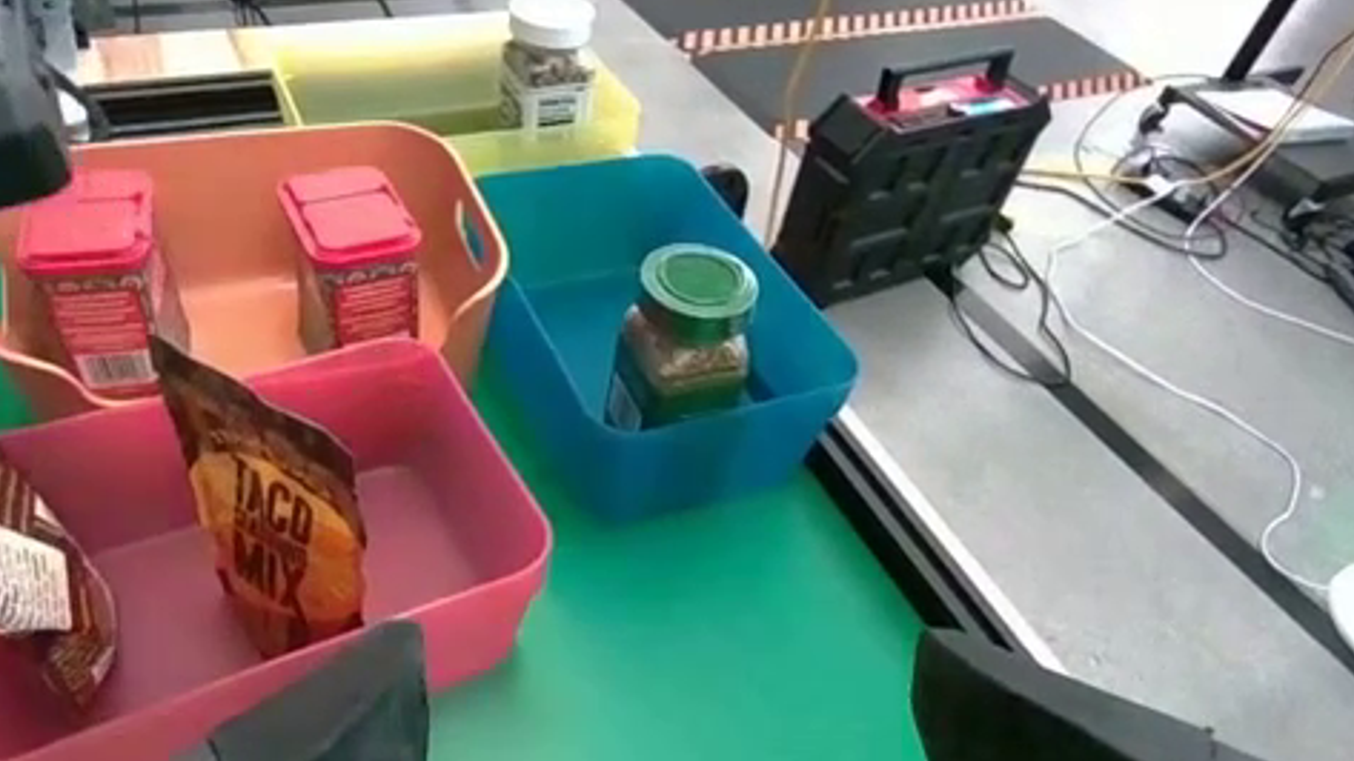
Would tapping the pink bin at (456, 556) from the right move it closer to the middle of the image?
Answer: No.
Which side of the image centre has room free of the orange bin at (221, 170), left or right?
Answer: Right.
